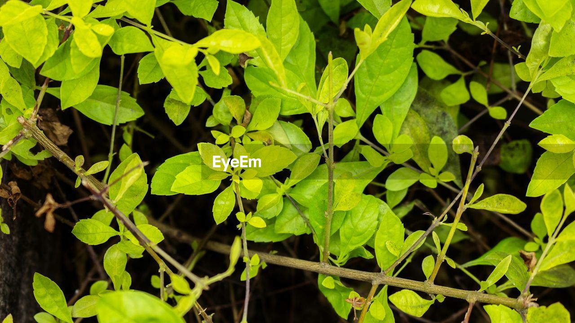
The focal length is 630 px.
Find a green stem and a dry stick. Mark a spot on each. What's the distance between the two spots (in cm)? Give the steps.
Green stem: pixel (329, 165), depth ≈ 51.9 cm
Dry stick: pixel (351, 273), depth ≈ 57.2 cm
Offset across the image ≈ 10.1 cm
Depth offset = 57.2 - 51.9 = 5.3 cm
Total distance = sqrt(offset across the image^2 + depth offset^2) = sqrt(10.1^2 + 5.3^2) = 11.4 cm
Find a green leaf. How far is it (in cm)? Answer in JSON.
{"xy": [384, 72], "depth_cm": 60.3}
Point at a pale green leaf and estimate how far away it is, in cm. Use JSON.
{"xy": [501, 204], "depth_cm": 53.2}
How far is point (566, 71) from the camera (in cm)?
54.6
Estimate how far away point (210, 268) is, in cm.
80.4
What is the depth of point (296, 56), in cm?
58.3
